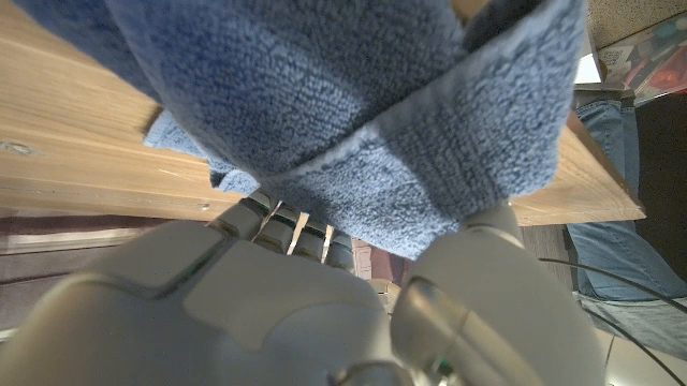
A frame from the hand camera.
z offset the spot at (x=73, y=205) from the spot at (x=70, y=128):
0.278 metres.
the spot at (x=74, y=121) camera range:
0.153 metres.
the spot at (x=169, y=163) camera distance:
0.226 metres.
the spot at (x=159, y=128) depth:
0.154 metres.
